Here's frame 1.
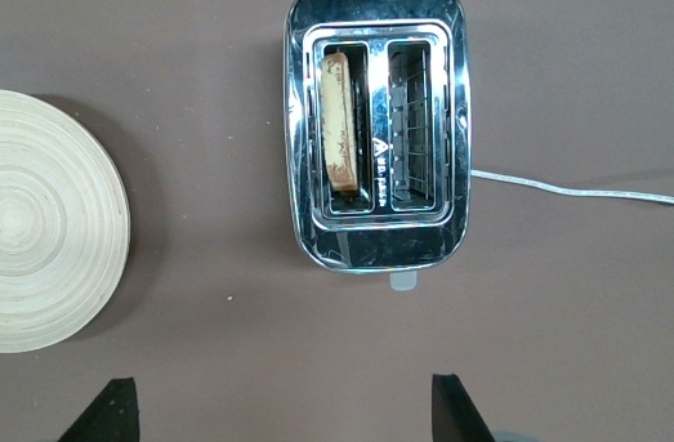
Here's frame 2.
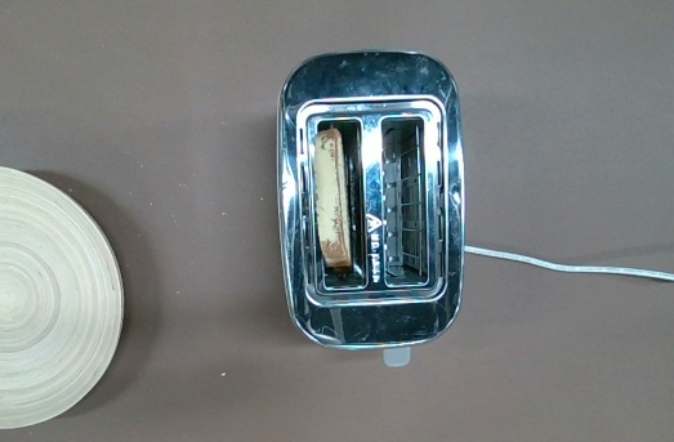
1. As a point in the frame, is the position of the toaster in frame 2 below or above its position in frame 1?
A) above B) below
B) below
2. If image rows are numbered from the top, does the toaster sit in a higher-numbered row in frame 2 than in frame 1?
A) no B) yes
B) yes
